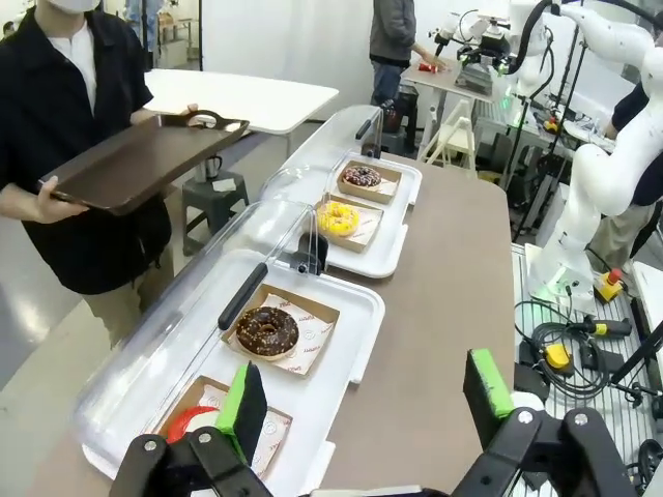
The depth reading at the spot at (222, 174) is 1855 mm.
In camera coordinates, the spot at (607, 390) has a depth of 689 mm.
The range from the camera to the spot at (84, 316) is 1546 mm.
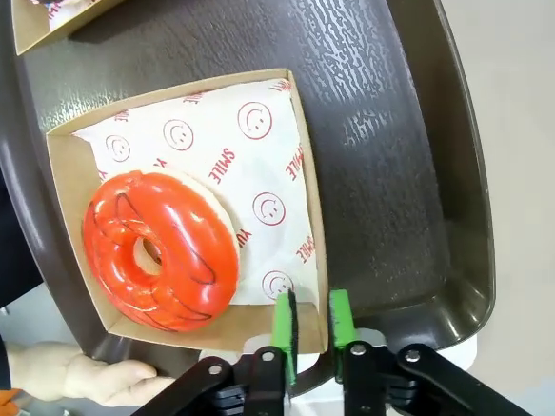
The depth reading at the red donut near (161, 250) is 153 mm.
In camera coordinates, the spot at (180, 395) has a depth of 86 mm.
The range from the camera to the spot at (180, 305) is 157 mm.
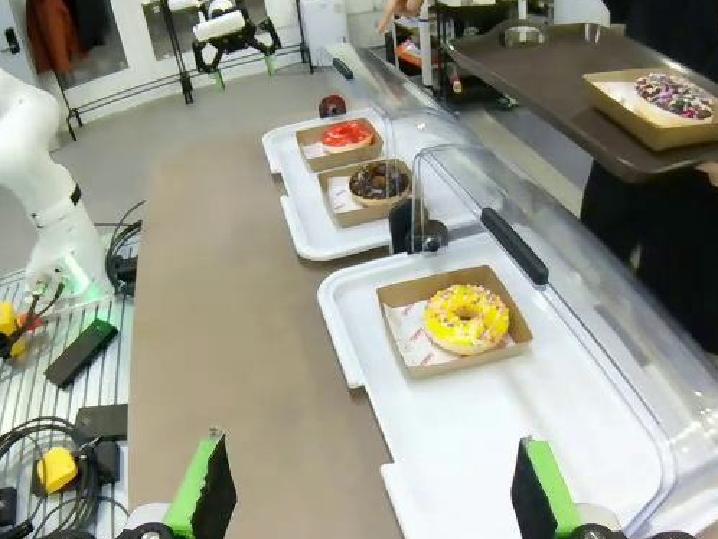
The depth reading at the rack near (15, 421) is 729 mm.
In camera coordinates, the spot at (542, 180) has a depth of 2480 mm.
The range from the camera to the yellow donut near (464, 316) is 573 mm.
